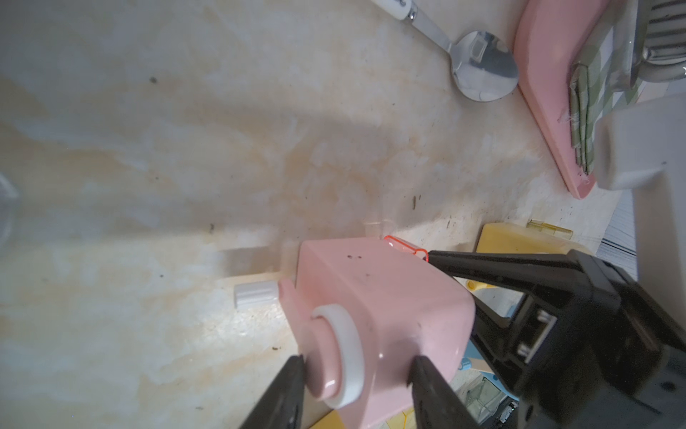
(1) Give me the range from the camera to the spoon at x=482, y=67.
Options: 15.5 cm | 33.1 cm
Solution: 15.5 cm
(2) Give me the range from the camera to point x=263, y=138.
Options: 78.2 cm | 21.0 cm | 40.6 cm | 10.9 cm
Solution: 10.9 cm
(3) Give me the range from the camera to point x=304, y=133.
Options: 11.9 cm | 21.5 cm
Solution: 11.9 cm
(4) Give me the range from the camera to point x=70, y=367.
Options: 6.7 cm | 9.7 cm
Solution: 9.7 cm
(5) Give me the range from the camera to point x=198, y=129.
Options: 19.5 cm | 9.6 cm | 4.7 cm
Solution: 9.6 cm
